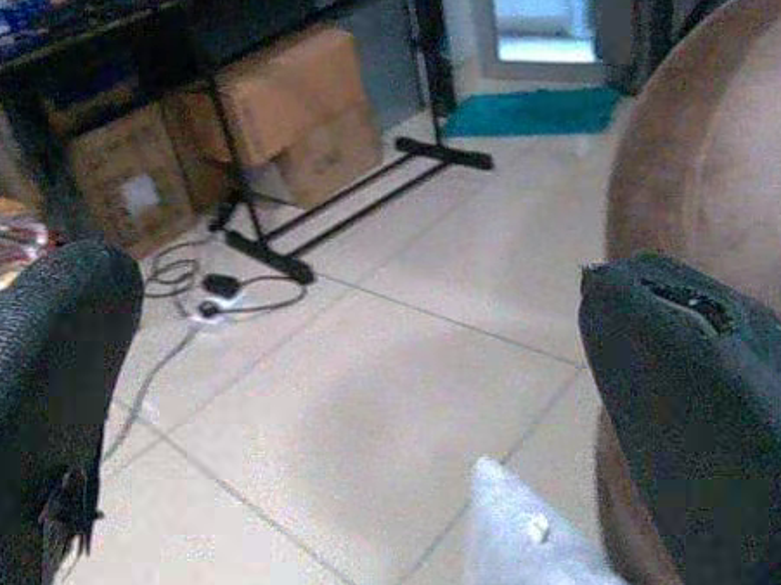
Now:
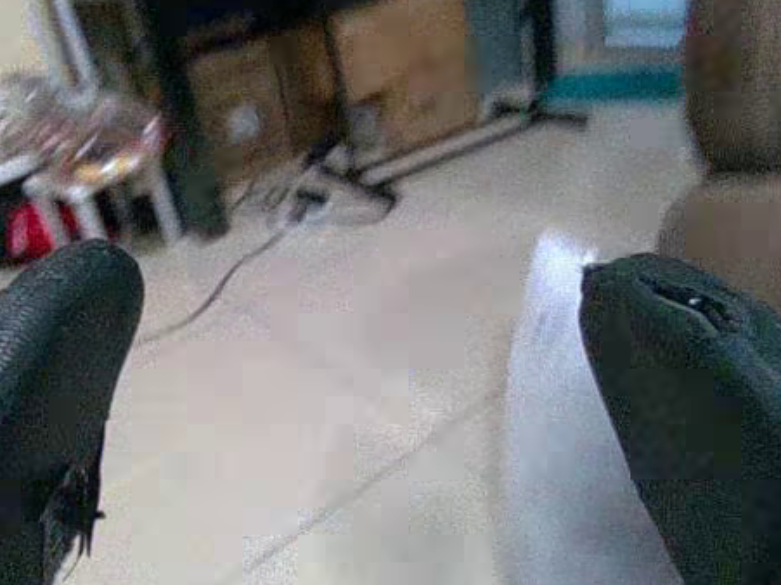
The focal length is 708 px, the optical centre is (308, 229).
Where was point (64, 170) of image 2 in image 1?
out of view
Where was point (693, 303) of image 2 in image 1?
on the gripper
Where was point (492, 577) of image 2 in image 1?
out of view
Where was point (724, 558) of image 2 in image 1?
on the gripper
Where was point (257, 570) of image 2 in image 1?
out of view
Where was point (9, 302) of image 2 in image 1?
on the gripper
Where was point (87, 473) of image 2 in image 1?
on the gripper
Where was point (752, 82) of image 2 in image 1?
hidden
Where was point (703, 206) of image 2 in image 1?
hidden
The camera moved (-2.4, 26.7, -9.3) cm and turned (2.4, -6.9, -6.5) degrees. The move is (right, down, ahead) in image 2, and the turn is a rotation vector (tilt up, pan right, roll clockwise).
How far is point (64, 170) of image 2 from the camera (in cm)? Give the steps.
Match in image 1: out of view, so can't triangulate
Estimated depth ≈ 163.5 cm
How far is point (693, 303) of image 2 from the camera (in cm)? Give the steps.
Match in image 1: it moves with the camera, so can't triangulate
Estimated depth ≈ 7.8 cm
